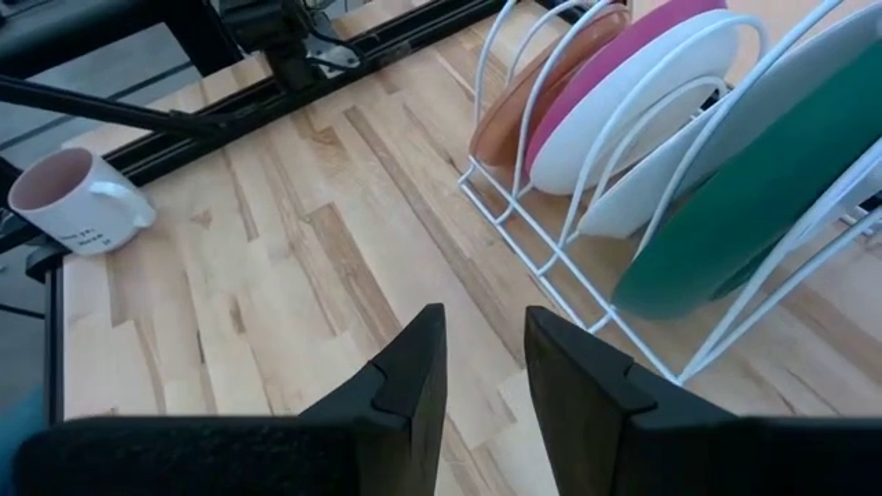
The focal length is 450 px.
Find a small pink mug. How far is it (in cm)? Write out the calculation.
Position in the image: (76, 200)
Opposite edges: (54, 238), (112, 167)
Apparent size = sqrt((112 - 54)**2 + (238 - 167)**2) = 92 px
Real size ~ 10.1 cm
Distance = focal length * real size / apparent size = 450 * 10.1 / 92 = 49.4 cm
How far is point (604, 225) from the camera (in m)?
0.324
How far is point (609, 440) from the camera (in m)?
0.063
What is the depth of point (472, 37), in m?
0.652
